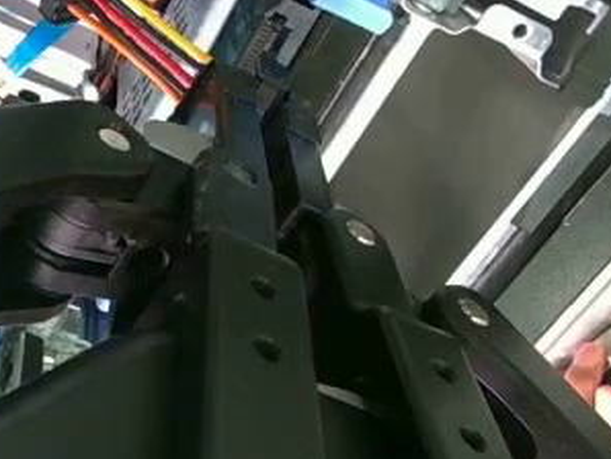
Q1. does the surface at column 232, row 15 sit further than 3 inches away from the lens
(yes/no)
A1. Yes.

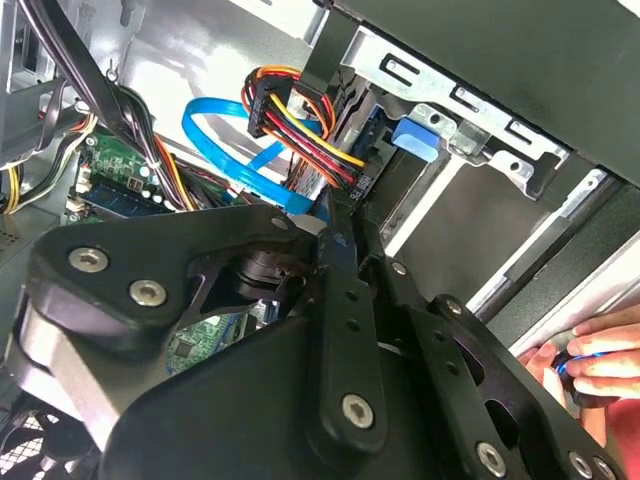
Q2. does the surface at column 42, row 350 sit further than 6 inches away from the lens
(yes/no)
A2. No.

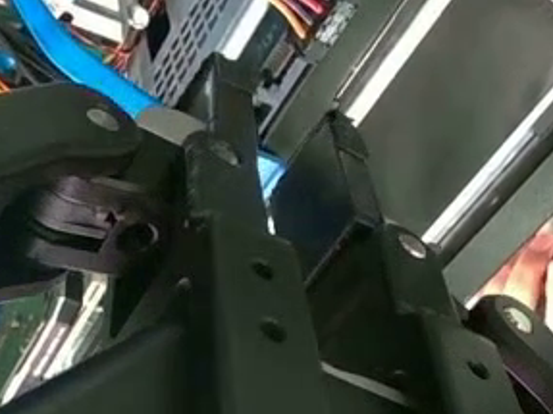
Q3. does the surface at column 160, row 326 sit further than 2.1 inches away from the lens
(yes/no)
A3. Yes.

